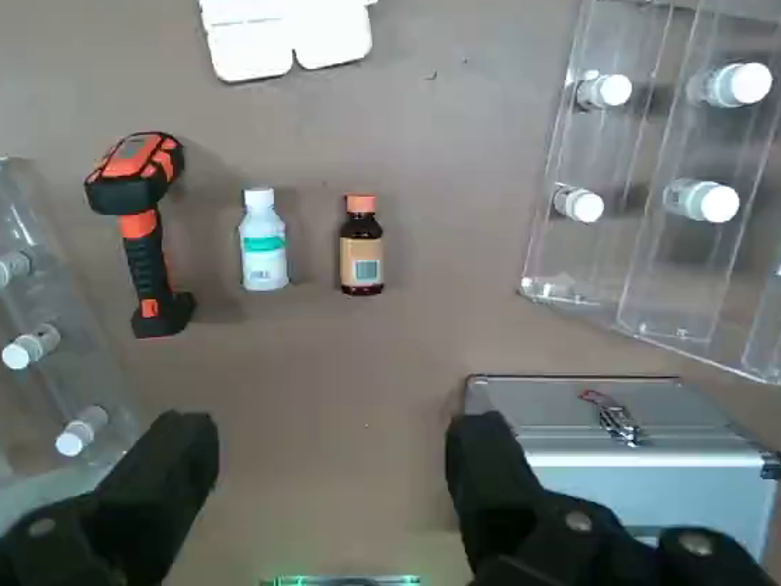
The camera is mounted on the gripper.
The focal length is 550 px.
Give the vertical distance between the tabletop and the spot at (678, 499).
15.9 cm
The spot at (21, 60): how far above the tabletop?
0.0 cm
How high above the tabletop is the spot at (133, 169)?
7.6 cm
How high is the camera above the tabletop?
55.9 cm
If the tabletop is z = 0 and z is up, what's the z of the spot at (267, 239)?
4.0 cm
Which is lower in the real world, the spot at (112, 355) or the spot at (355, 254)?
The spot at (112, 355)
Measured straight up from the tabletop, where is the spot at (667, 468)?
15.8 cm
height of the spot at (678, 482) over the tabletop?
15.9 cm
